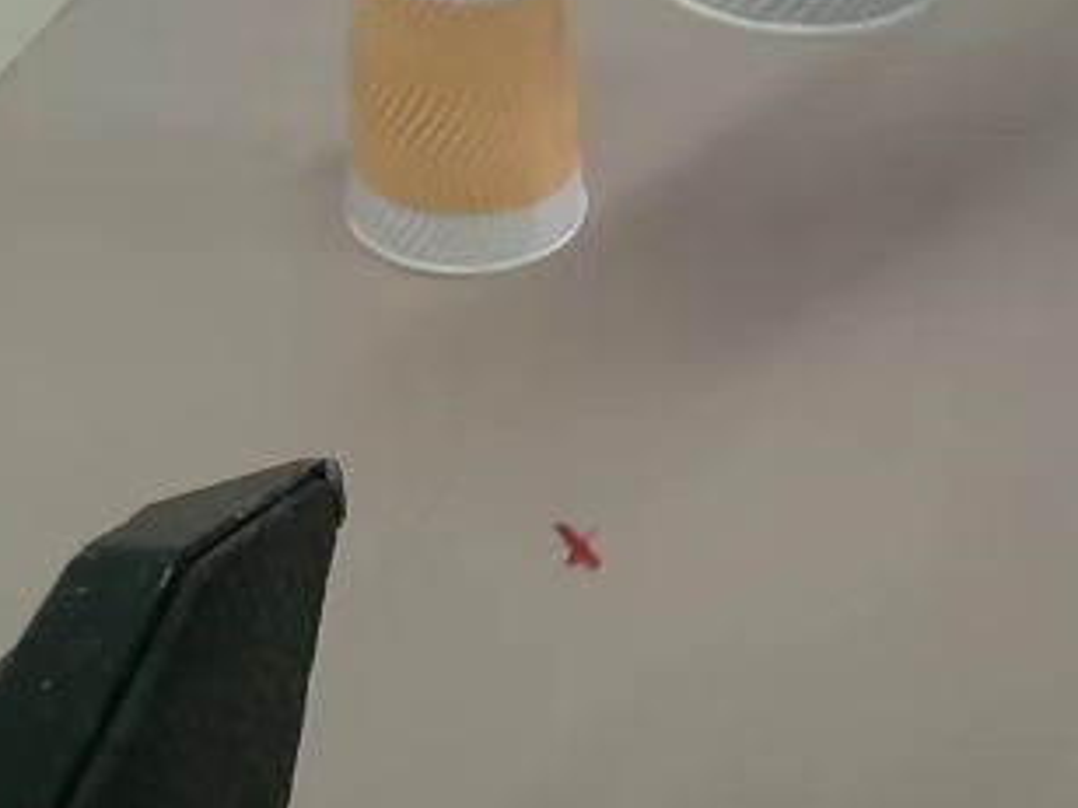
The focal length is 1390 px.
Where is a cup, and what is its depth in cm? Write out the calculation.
Location: (467, 183)
Endpoints: (355, 87), (575, 87)
Span in pixels = 575 - 355 = 220 px
Physical span ≈ 5.9 cm
Distance = focal length × physical span / span in pixels = 1390 × 5.9 / 220 = 37.3 cm
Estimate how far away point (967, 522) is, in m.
0.33
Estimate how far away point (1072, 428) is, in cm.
35.9
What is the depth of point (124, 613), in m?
0.07
